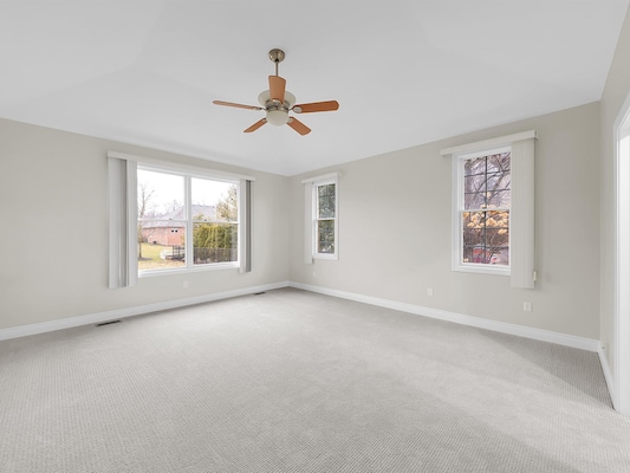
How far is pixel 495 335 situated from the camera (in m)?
3.61

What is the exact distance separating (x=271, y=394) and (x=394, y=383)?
1014mm

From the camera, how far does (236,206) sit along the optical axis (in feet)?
19.0

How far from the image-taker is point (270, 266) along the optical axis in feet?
20.5

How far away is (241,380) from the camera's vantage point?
246cm

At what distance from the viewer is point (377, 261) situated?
497 cm

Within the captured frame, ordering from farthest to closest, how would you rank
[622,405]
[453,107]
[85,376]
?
1. [453,107]
2. [85,376]
3. [622,405]

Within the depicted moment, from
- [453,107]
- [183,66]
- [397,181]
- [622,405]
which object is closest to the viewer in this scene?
[622,405]

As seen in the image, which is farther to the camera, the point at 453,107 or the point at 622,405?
the point at 453,107

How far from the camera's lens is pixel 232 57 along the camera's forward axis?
9.48 ft

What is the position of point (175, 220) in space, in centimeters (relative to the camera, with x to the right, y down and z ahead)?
(-236, -27, 482)

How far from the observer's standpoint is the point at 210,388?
7.62 ft

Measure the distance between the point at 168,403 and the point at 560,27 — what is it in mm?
4177

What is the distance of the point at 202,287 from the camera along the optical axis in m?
5.10

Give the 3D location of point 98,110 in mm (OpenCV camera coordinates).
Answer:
(-2676, -1551, 3499)

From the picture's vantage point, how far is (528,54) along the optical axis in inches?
107

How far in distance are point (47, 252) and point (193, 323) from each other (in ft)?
6.54

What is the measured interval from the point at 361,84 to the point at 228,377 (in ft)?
11.2

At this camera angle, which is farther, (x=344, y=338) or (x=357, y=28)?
(x=344, y=338)

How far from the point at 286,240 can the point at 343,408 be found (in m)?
4.73

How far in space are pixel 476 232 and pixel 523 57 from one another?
2056 mm

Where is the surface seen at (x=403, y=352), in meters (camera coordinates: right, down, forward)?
(0.91, 1.21, 3.07)

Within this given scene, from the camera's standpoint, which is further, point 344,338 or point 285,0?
point 344,338
